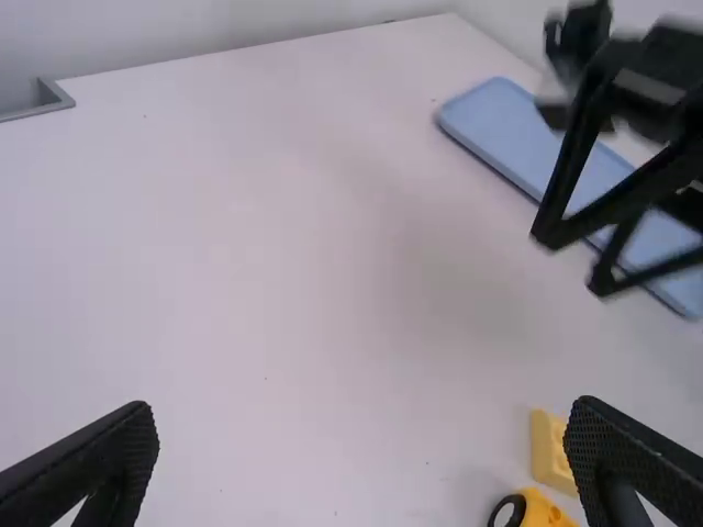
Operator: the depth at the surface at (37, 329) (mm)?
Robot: about 212 mm
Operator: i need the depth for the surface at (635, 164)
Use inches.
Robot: about 26.3 in
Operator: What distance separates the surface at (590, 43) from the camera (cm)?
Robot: about 22.5 cm
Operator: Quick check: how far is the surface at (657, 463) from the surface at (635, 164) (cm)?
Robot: about 74.1 cm
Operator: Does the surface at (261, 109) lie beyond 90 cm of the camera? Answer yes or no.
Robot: no
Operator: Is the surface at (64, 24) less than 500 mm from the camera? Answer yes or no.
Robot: yes
